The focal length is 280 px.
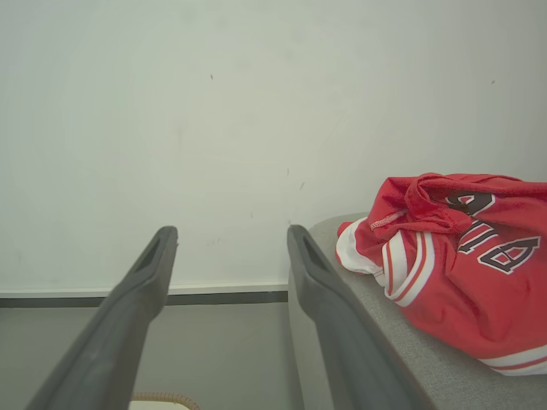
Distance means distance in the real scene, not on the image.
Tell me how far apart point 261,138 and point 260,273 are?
0.35 metres

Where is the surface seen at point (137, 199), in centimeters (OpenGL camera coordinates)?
(-33.0, 1.6, -64.2)

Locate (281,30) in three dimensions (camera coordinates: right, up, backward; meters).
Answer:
(0.013, 0.324, -0.538)

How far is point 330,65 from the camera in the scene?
564 millimetres

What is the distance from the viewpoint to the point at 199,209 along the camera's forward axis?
660 mm

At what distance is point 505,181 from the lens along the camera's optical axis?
29.5 cm

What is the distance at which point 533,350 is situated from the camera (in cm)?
20.4

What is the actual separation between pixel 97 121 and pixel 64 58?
130 mm

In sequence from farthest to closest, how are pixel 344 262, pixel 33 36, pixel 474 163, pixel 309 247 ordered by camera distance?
pixel 474 163 > pixel 33 36 > pixel 344 262 > pixel 309 247

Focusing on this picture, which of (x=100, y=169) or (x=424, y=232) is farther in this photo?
(x=100, y=169)

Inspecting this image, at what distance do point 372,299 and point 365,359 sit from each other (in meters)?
0.29

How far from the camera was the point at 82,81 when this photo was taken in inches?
21.38

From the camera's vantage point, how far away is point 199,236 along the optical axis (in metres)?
0.69

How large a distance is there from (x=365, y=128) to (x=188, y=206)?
0.43m

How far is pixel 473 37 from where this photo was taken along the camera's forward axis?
0.56 meters

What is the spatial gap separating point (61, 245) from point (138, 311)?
809 mm

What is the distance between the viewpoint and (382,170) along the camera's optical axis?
2.119 ft

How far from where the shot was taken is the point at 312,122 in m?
0.60

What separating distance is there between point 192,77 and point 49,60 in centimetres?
29.7

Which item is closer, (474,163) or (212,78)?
(212,78)

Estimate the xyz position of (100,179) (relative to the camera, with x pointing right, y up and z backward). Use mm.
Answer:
(-411, 63, -619)

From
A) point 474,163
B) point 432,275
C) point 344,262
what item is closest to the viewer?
point 432,275

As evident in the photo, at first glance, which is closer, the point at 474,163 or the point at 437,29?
the point at 437,29
